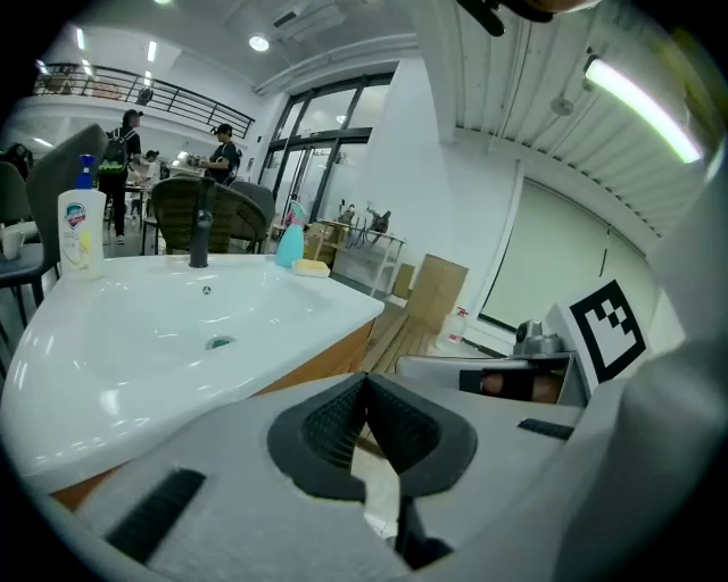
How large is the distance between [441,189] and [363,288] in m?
1.766

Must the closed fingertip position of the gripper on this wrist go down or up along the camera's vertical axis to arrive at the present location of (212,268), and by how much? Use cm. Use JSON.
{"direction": "up", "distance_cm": 9.3}

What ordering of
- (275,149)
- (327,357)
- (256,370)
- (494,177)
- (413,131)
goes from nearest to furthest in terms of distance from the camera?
(256,370), (327,357), (494,177), (413,131), (275,149)

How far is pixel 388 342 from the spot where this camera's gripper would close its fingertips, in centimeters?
133.1

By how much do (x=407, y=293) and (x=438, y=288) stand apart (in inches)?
17.02

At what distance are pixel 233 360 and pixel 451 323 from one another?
2006 mm

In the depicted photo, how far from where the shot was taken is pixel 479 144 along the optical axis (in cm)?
168.3

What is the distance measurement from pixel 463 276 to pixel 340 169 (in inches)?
117.37

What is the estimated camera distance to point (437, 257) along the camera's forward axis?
7.160 feet

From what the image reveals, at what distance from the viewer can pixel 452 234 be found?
82.27 inches

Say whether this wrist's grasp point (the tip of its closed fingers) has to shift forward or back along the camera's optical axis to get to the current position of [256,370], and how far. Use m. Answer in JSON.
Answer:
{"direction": "forward", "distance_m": 0.032}

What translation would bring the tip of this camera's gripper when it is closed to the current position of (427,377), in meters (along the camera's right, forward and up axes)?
(0.040, 0.004, -0.015)

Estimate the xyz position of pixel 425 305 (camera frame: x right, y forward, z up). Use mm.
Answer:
(879, 2297, -263)

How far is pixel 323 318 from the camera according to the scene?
0.932 feet

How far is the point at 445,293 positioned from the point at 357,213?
1535 mm

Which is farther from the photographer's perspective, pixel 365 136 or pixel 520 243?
pixel 365 136

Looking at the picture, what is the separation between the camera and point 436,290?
2224 mm

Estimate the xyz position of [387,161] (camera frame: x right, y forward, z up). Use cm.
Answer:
(38.2, 231.3, 193.9)

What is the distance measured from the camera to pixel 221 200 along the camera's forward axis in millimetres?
451

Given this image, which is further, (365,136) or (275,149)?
(275,149)

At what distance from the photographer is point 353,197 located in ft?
8.556

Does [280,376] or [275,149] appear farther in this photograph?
[275,149]

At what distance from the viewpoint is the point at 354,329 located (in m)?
0.311

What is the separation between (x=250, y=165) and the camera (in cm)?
372.6

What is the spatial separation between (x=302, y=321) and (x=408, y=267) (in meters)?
2.251

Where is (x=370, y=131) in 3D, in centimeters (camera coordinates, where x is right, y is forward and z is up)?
(14.1, 257.5, 292.7)

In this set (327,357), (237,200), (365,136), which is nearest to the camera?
(327,357)
